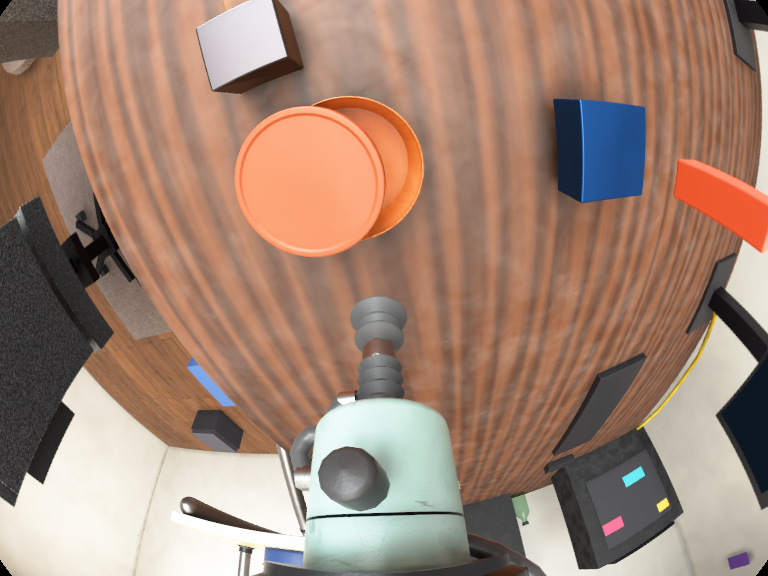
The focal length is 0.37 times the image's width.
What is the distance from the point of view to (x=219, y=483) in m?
1.909

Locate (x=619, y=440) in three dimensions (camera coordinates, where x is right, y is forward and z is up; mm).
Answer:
(1013, 794, -656)

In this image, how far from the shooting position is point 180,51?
0.481 feet

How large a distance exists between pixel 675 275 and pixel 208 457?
11.349 feet

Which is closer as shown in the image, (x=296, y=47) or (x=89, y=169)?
(x=296, y=47)

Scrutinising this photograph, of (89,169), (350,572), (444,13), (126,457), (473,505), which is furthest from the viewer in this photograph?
(126,457)

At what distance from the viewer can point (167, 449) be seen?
2.258 meters

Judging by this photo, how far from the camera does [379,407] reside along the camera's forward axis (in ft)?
0.214

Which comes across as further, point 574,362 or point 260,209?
point 574,362

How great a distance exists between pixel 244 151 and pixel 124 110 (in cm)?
18.2

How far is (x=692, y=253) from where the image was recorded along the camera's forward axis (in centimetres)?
30.0

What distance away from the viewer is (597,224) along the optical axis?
0.271m

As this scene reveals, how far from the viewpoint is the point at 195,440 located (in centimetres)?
209.6

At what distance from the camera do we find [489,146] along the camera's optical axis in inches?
8.86

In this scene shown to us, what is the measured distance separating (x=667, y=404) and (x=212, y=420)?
3225 mm

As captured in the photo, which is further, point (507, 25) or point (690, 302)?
point (690, 302)

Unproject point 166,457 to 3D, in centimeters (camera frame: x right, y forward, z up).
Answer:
(-248.8, 215.2, -193.9)

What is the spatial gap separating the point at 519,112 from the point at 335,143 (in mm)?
171

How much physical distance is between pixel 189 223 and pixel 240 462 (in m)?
2.785

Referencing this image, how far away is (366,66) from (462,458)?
2.544 feet

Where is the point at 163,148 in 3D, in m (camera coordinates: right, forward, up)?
(-0.220, 0.198, 0.139)

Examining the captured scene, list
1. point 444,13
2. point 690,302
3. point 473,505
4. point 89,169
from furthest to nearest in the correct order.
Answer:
1. point 473,505
2. point 690,302
3. point 89,169
4. point 444,13

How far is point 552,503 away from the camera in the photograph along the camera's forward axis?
1.312 metres
